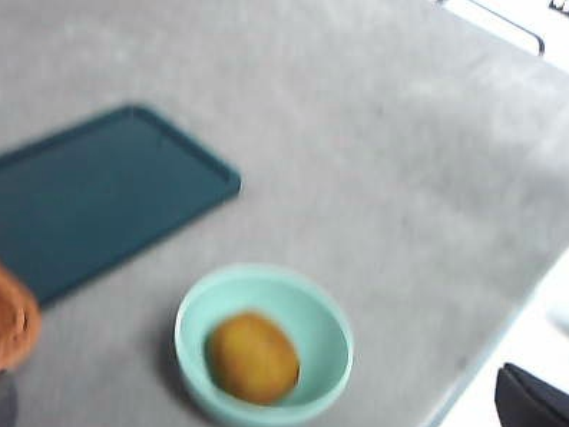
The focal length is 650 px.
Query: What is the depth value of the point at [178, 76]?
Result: roughly 73.7 centimeters
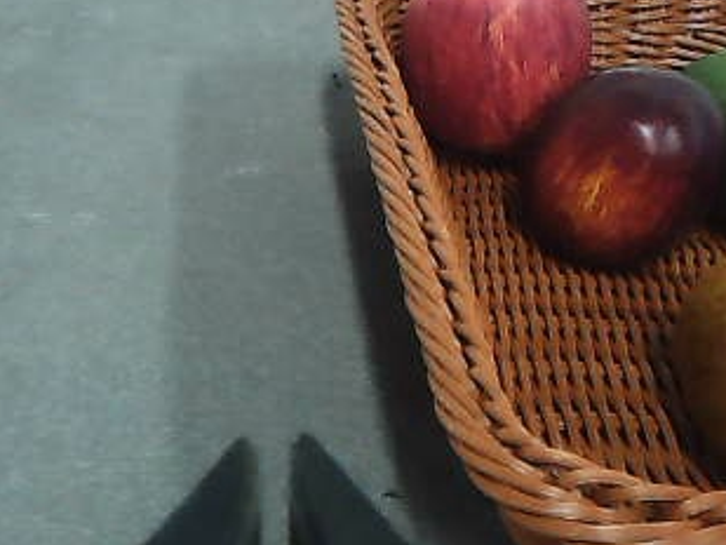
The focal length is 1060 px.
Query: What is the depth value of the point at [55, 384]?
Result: roughly 29.5 centimeters
